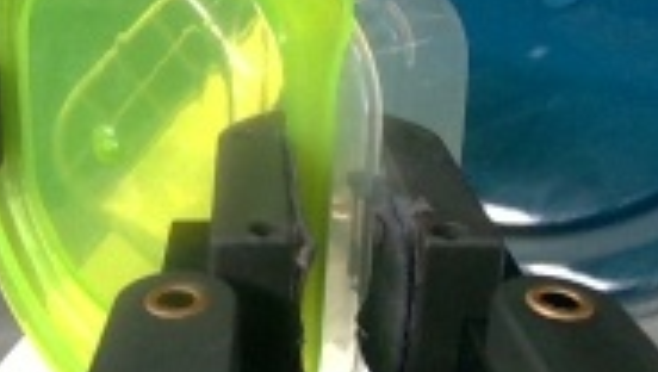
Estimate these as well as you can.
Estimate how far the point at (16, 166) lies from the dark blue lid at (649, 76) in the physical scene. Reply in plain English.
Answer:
It comes to 160 millimetres.
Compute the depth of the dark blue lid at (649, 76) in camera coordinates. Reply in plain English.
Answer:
Around 211 millimetres.
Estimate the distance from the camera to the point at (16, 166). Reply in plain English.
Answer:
Estimated at 163 millimetres.
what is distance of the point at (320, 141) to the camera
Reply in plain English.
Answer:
About 99 millimetres.
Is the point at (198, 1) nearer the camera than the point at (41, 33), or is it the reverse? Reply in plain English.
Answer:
The point at (198, 1) is nearer.
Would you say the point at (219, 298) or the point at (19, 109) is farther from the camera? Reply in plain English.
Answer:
The point at (19, 109) sits farther back.
